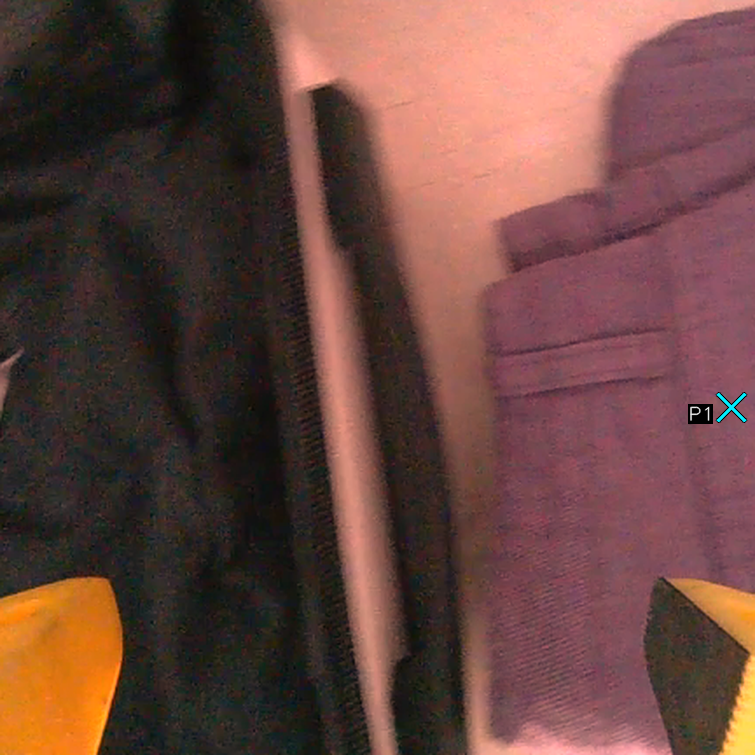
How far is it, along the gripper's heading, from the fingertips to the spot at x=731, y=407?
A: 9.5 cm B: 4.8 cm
A: 9.5 cm
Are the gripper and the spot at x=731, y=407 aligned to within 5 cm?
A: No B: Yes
A: No
